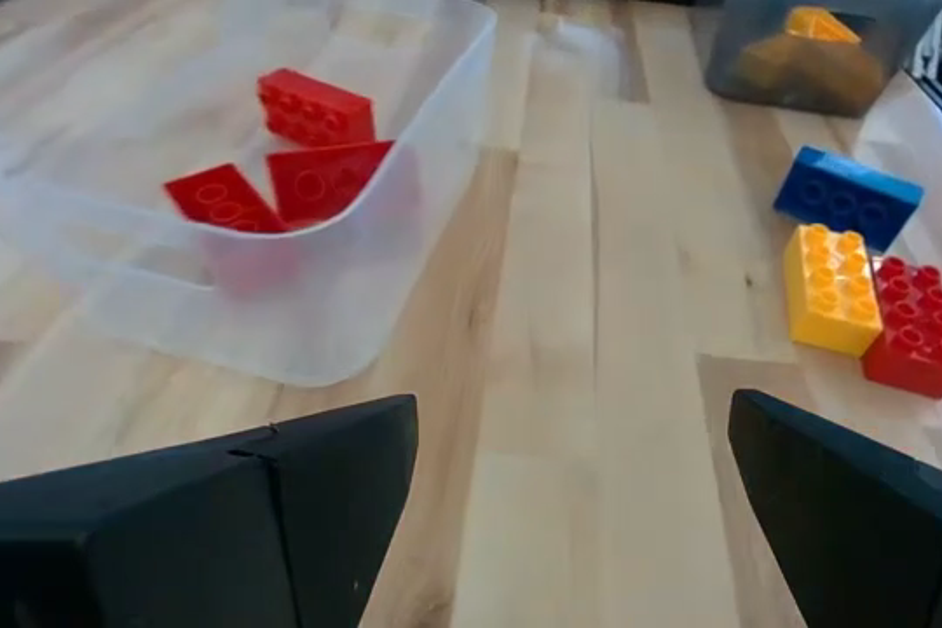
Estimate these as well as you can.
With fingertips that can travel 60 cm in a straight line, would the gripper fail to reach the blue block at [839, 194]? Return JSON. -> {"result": false}
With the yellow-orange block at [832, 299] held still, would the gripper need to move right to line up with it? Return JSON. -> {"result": true}
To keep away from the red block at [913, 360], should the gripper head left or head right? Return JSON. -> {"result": "left"}
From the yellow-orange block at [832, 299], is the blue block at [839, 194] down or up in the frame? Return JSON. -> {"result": "up"}
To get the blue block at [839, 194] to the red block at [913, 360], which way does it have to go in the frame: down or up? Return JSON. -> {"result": "down"}
